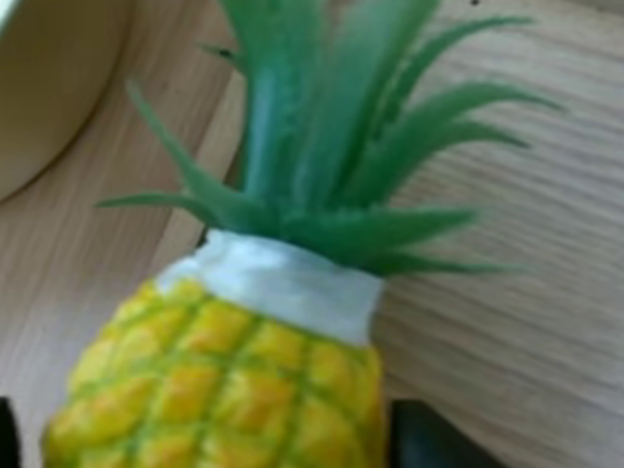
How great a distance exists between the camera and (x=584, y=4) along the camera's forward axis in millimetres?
152

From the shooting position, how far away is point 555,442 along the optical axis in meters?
0.142

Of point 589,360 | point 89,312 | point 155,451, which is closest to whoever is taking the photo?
point 155,451

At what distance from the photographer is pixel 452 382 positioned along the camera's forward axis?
147 millimetres

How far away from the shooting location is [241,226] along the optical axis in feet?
0.363

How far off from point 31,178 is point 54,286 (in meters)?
0.029

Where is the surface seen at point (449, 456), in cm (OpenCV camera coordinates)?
(1.8, 2.9, 9.1)

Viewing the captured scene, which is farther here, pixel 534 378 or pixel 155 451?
pixel 534 378

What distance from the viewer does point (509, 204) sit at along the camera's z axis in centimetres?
15.0

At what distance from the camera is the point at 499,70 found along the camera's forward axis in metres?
0.155

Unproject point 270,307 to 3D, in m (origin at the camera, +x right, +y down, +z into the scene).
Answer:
(-0.007, 0.011, 0.107)

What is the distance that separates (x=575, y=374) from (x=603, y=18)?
77mm

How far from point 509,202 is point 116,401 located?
0.305 feet

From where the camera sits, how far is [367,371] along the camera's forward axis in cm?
10.8

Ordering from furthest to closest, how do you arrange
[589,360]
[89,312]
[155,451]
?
[89,312], [589,360], [155,451]

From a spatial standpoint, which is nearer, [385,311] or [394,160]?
[394,160]

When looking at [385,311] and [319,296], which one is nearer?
[319,296]

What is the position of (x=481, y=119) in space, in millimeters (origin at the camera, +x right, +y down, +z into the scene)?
(37, -25, 154)

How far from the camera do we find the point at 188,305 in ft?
0.347

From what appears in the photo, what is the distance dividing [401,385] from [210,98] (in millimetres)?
86

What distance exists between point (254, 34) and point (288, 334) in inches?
1.90

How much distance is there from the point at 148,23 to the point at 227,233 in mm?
96

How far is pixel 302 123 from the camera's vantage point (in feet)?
0.359
